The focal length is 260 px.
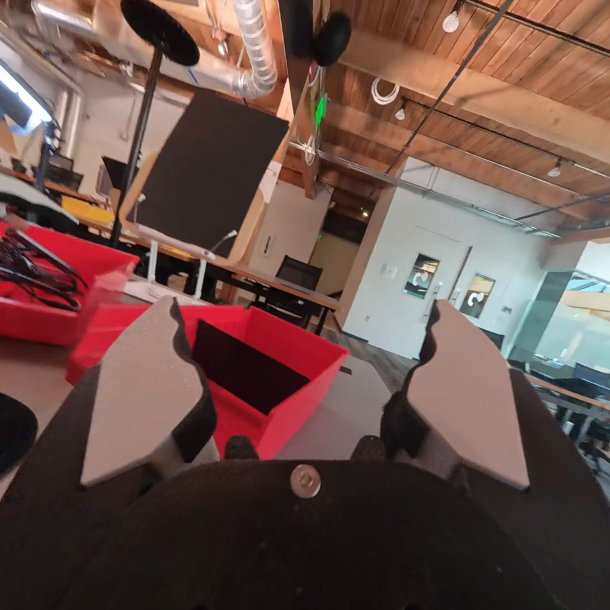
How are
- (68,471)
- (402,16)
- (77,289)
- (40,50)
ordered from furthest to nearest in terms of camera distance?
(40,50) → (402,16) → (77,289) → (68,471)

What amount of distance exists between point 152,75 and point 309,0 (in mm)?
1479

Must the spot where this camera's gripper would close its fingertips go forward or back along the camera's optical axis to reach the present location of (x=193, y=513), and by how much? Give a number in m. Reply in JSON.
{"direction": "back", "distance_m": 0.099}

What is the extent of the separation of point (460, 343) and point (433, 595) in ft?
0.230

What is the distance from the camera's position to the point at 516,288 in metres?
4.788

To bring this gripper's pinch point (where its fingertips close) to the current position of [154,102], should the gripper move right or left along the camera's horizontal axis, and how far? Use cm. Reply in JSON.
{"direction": "left", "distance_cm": 272.3}

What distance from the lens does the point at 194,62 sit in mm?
1588

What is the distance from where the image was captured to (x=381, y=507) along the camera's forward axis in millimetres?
47

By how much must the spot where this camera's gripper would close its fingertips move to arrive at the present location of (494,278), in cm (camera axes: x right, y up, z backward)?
(352.8, 49.2, -462.7)

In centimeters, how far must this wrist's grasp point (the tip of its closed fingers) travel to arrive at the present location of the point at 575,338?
611.0

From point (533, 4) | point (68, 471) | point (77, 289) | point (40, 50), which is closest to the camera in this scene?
point (68, 471)

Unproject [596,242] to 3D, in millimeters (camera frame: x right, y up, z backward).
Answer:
(4592, 983, -4032)

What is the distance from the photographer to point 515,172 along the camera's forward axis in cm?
392.7

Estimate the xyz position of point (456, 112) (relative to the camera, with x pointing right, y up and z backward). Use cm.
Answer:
(193.4, 245.7, -326.3)

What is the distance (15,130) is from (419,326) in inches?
207.24

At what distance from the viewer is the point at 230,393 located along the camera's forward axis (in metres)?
0.366

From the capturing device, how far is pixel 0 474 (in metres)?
0.176

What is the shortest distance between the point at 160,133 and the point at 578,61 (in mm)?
5670

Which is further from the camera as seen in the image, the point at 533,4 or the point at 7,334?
the point at 533,4

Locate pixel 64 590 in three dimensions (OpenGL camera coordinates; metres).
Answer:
(-0.037, -0.044, -0.039)

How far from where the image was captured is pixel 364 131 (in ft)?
12.940

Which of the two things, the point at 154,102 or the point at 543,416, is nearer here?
the point at 543,416

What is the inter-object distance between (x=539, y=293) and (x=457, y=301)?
1.436 meters

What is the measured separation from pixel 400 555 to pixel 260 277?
6.233ft

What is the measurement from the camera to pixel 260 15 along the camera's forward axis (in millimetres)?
2087

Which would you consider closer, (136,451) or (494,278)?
(136,451)

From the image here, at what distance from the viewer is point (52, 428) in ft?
0.205
